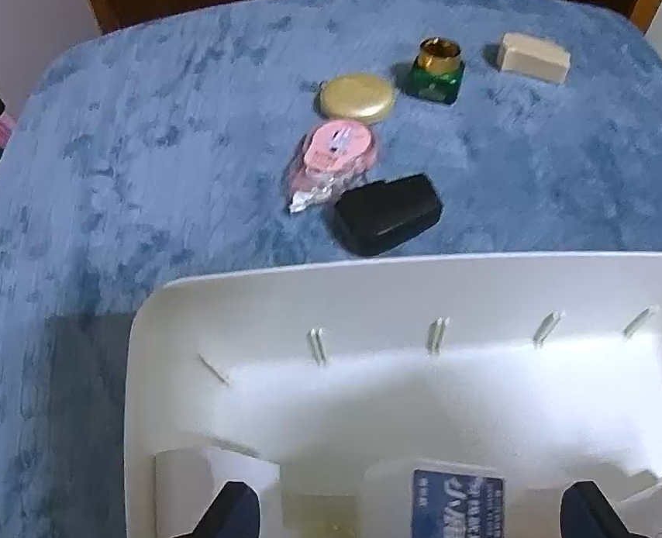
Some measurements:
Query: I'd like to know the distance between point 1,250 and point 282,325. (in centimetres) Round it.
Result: Around 26 centimetres, point to point.
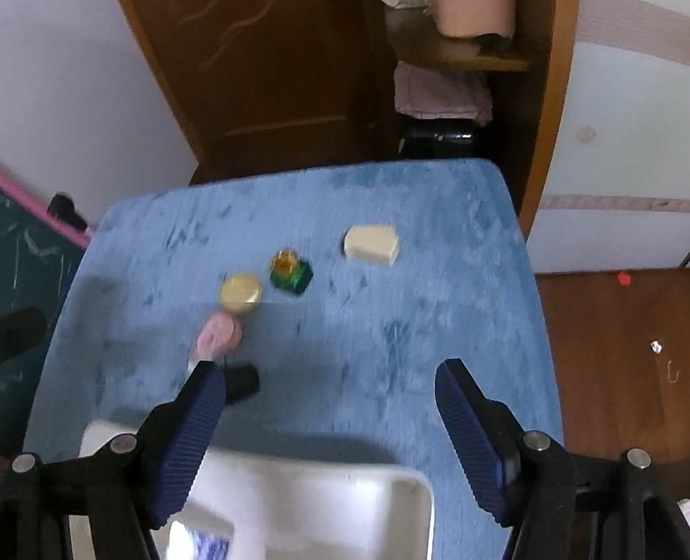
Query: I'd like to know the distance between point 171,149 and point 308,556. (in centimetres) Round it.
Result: Around 149 centimetres, point to point.
